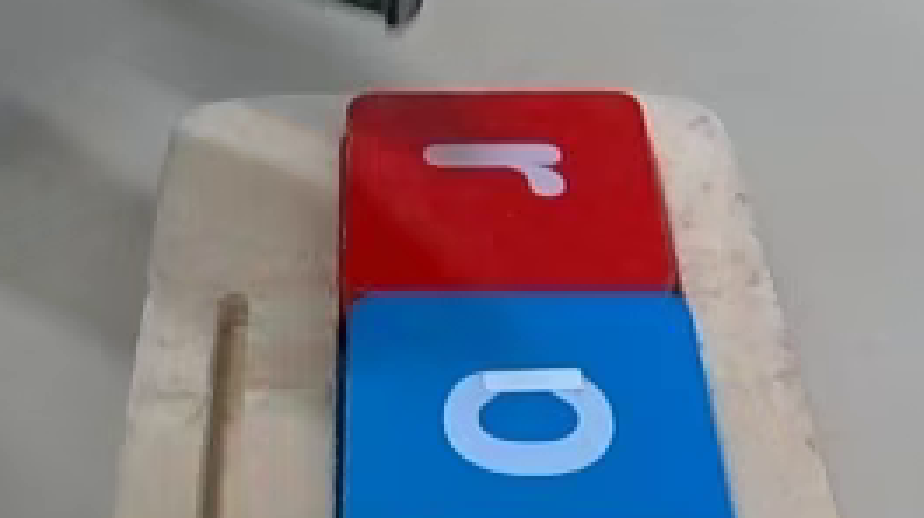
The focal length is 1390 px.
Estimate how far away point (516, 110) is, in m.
0.145
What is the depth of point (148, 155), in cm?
15.4
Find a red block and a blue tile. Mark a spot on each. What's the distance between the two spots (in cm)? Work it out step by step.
Red block: at (474, 190), depth ≈ 13.6 cm
Blue tile: at (502, 411), depth ≈ 11.8 cm
Difference in the image plane ≈ 2.2 cm
Depth difference = 13.6 - 11.8 = 1.8 cm
Straight-line distance = √(difference in the image plane² + depth difference²) = √(2.2² + 1.8²) = 2.8 cm
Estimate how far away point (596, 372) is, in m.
0.121
